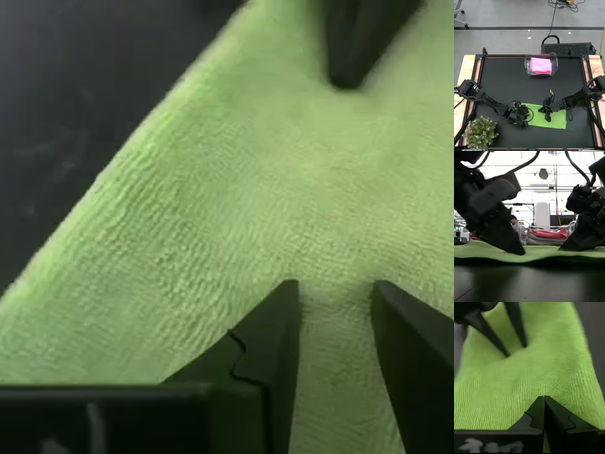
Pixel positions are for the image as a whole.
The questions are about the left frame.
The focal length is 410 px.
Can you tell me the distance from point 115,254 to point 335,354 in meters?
0.066

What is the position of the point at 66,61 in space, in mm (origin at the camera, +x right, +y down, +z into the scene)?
(-54, -57, 151)

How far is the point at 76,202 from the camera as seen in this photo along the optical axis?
128 mm

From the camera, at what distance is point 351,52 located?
5.10 inches

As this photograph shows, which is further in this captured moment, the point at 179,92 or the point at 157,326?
the point at 179,92

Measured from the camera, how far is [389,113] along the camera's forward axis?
133 millimetres

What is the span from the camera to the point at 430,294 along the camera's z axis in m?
0.108

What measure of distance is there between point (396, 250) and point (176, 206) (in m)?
0.066

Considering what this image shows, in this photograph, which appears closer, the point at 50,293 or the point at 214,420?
the point at 214,420

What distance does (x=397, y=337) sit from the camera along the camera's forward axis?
0.079m

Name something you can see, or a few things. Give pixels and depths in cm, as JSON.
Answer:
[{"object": "cloth", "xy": [333, 296], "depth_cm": 11.0}]

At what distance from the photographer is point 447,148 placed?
0.415 ft

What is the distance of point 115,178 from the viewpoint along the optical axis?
0.418 feet

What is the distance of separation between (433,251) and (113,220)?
93mm

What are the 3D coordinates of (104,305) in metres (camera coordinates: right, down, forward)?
(-0.032, 0.021, 0.114)

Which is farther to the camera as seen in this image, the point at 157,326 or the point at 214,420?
the point at 157,326

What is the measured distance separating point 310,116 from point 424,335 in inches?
3.43

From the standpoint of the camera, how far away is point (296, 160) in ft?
0.421
